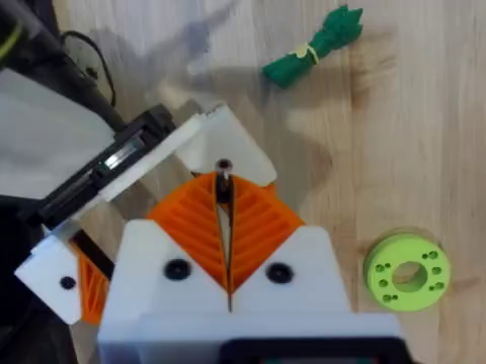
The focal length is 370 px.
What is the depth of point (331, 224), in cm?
41.3
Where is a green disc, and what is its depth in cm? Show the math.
Position in the image: (404, 248)
Endpoints: (378, 243), (435, 301)
Apparent size = sqrt((435 - 378)^2 + (301 - 243)^2) = 81 px
Real size ≈ 9.1 cm
Depth = focal length * real size / apparent size = 370 * 9.1 / 81 = 41.6 cm
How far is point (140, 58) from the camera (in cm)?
37.8
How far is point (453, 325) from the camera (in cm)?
43.7
